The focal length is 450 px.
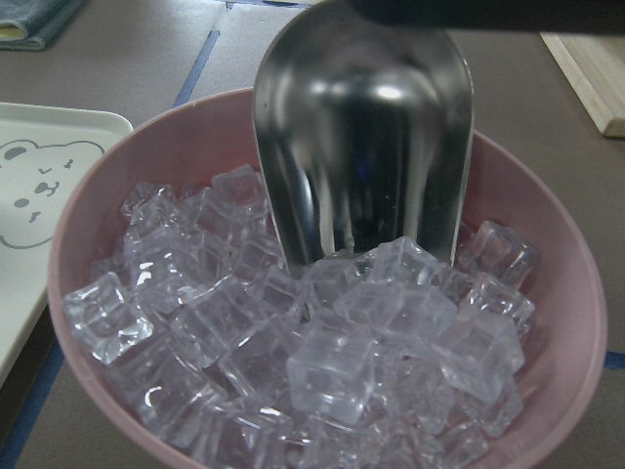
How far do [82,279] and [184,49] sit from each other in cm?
32.5

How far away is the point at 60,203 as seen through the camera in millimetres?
306

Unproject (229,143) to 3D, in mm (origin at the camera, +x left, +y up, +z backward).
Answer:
(44, 49, -238)

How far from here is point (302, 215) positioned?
0.20 m

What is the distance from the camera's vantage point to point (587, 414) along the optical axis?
9.10 inches

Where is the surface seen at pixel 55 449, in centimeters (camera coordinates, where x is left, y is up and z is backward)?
(12.0, -9.9, -21.0)

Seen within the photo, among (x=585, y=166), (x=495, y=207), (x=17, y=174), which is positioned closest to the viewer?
(x=495, y=207)

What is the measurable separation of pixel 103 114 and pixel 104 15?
19.9 cm

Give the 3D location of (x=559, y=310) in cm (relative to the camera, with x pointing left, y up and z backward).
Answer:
(-9.9, -2.9, -18.3)

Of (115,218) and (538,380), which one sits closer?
(538,380)

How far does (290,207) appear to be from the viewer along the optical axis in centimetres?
20.2

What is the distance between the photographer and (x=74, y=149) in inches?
13.39

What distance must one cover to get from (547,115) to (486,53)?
0.350 ft

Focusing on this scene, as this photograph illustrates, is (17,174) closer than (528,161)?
Yes

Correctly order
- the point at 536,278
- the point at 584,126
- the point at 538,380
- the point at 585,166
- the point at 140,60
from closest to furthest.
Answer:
the point at 538,380 → the point at 536,278 → the point at 585,166 → the point at 584,126 → the point at 140,60

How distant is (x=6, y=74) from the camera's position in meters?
0.40

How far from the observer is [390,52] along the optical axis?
17.9 centimetres

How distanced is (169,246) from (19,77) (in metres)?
0.32

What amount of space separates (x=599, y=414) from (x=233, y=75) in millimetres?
371

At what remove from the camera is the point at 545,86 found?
42.2cm

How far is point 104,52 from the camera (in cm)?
43.1

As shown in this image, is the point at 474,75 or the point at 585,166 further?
the point at 474,75

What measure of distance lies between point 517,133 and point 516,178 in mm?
192
